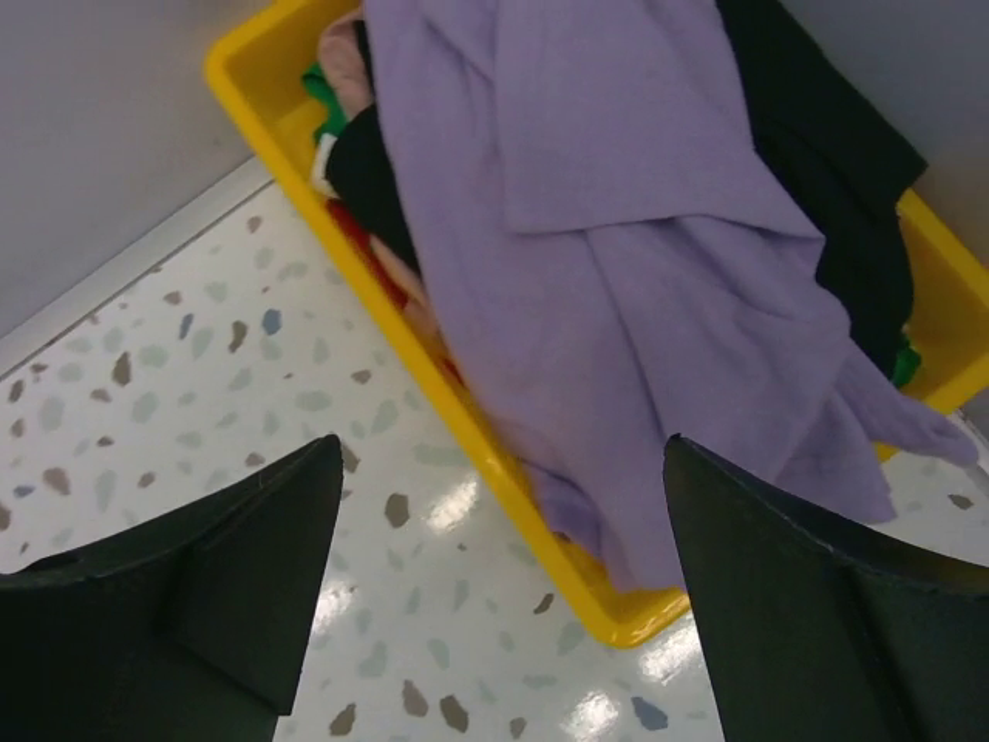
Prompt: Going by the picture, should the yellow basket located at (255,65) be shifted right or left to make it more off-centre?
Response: left

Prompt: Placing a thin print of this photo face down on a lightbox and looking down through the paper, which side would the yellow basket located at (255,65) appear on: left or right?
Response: right

